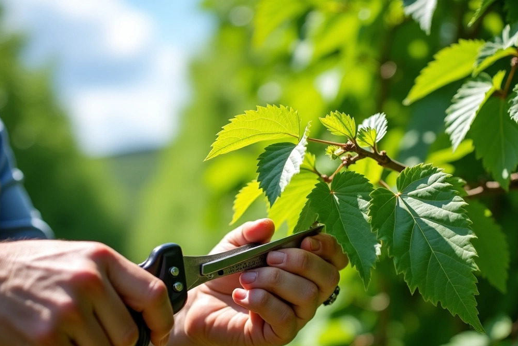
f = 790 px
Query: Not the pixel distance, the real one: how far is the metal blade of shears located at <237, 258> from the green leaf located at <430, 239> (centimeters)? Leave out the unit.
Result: 12.7
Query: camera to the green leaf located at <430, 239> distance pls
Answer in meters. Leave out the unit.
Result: 0.491
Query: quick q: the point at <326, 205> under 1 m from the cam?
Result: yes
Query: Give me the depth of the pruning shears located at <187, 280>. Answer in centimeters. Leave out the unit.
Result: 51.9
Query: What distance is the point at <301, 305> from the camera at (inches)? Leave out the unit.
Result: 20.8
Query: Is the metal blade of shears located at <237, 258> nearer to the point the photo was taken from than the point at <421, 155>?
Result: yes
